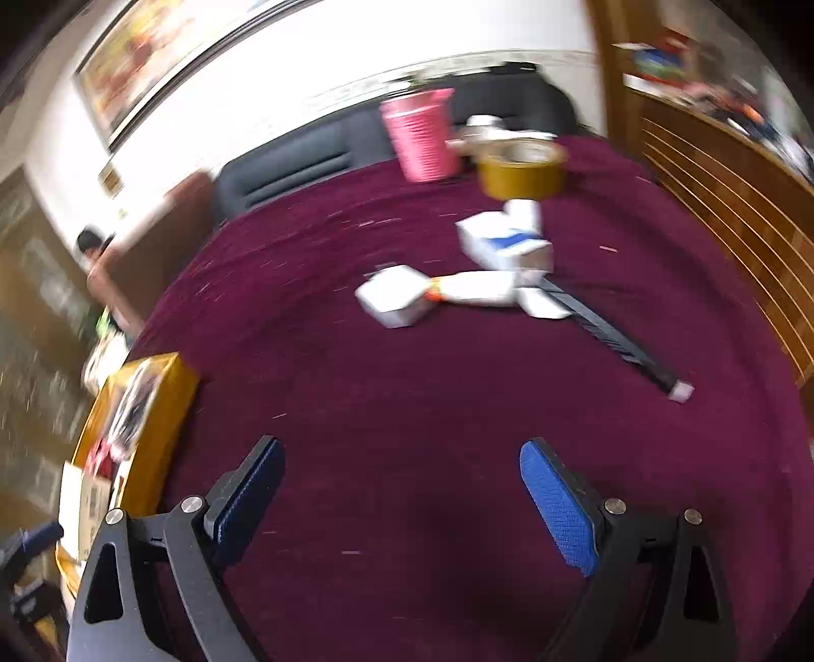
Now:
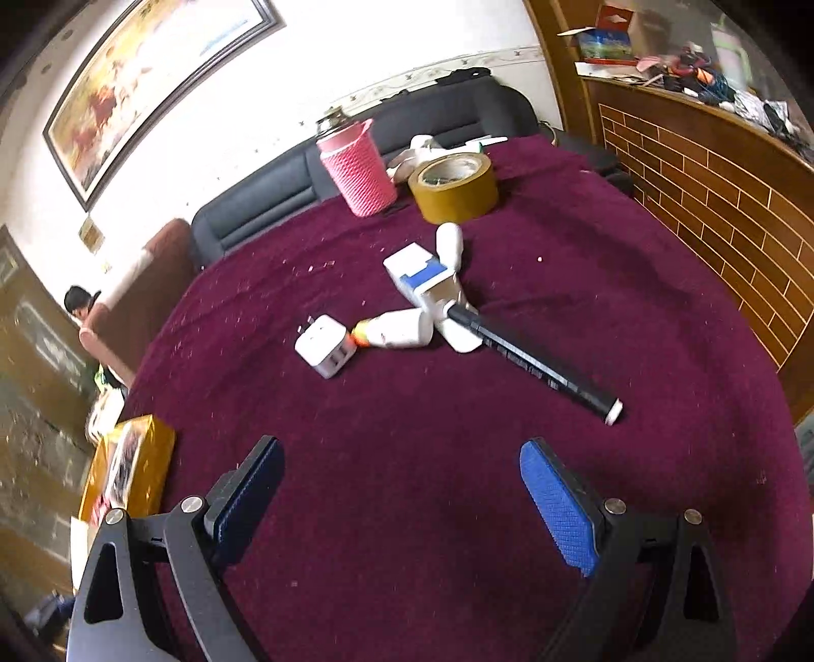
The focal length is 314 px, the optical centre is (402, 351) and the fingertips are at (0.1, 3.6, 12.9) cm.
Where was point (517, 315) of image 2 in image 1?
[591, 295]
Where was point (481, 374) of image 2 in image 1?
[559, 342]
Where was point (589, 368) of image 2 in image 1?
[657, 351]
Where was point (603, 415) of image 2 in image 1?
[667, 390]
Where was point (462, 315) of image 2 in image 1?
[553, 284]
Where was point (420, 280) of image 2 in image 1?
[508, 245]
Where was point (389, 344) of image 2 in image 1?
[467, 301]
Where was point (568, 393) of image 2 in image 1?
[640, 368]
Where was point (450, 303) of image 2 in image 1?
[543, 271]
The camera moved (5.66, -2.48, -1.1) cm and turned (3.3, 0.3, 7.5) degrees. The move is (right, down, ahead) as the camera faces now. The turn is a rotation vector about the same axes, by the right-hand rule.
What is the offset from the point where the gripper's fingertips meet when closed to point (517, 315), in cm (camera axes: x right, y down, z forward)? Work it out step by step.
In image 1: (591, 295)
Lens distortion: too large to triangulate
Depth ~ 23.2 cm
Right of the camera ~ 9.0 cm
Down from the camera ~ -2.8 cm
From the fingertips = (right, down, depth) - fingertips = (9.0, -2.8, 23.2) - (0.1, 3.6, 12.9) = (8.9, -6.4, 10.3) cm
Between the fingers? no
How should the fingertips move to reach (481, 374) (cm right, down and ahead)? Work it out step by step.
In image 1: (559, 342)
Lens distortion: too large to triangulate
Depth ~ 21.4 cm
Right of the camera = (x - centre x) * depth / focal length = (481 - 402) * 21.4 / 314 = 5.4 cm
Down from the camera = (y - centre y) * depth / focal length = (374 - 351) * 21.4 / 314 = 1.6 cm
From the fingertips = (right, down, depth) - fingertips = (5.4, 1.6, 21.4) - (0.1, 3.6, 12.9) = (5.3, -2.0, 8.5) cm
Between the fingers? no
